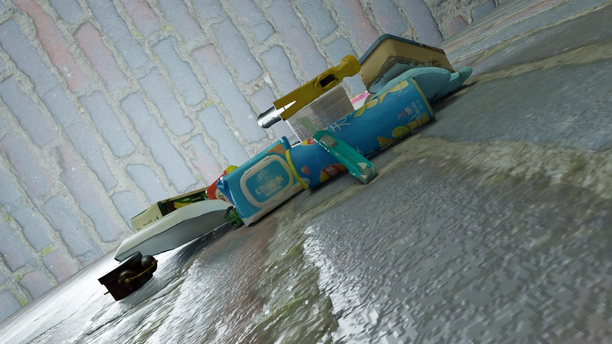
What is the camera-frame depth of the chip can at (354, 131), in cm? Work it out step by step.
Opposite edges: (292, 173), (425, 97)
Real size parallel to the image plane: about 22.3 cm
Size in the image = sqrt((425 - 292)^2 + (173 - 97)^2) = 153 px
Focal length: about 440 px
Depth = focal length * real size / size in the image = 440 * 22.3 / 153 = 64.1 cm
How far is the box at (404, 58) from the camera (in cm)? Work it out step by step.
Opposite edges: (359, 74), (444, 51)
Real size parallel to the image plane: about 15.0 cm
Size in the image = sqrt((444 - 359)^2 + (74 - 51)^2) = 88 px
Depth = focal length * real size / size in the image = 440 * 15.0 / 88 = 75.0 cm
